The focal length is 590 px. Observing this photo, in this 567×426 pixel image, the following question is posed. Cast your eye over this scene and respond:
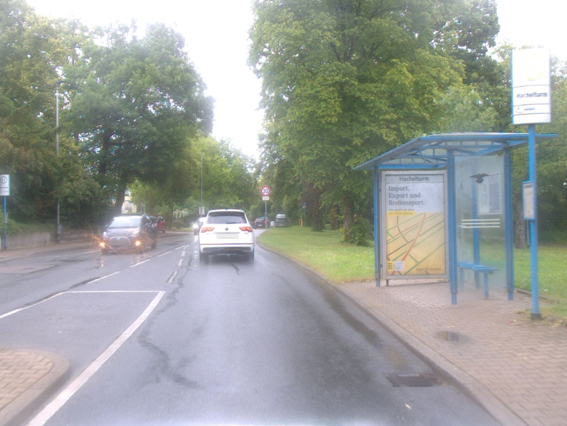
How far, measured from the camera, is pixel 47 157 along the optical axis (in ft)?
102

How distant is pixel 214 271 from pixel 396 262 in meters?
5.52

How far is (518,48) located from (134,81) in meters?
36.3

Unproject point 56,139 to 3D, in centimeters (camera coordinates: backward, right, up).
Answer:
(-3199, -1248, 387)

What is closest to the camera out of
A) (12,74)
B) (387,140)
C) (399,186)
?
(399,186)

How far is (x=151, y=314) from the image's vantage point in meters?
8.74

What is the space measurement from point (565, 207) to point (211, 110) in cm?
2913

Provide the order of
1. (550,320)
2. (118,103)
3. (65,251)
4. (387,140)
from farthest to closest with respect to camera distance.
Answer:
(118,103), (65,251), (387,140), (550,320)

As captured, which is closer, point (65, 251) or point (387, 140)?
point (387, 140)

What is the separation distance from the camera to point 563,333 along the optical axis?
6.67 meters

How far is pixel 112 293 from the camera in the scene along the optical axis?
11.0 m

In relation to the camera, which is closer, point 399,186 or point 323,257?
point 399,186

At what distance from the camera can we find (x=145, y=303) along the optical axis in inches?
384

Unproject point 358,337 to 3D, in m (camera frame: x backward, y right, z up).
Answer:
(-7.21, 0.92, -1.45)

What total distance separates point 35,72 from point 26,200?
9217 mm

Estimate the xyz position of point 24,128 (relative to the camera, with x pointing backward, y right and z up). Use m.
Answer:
(-28.27, -12.60, 3.92)

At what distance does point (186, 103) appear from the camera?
43839mm

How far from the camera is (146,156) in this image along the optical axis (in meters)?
41.8

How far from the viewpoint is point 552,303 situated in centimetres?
785

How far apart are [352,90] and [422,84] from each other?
2927mm

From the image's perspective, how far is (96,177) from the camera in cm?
4324

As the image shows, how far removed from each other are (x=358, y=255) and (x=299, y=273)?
11.4 feet

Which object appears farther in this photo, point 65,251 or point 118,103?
point 118,103
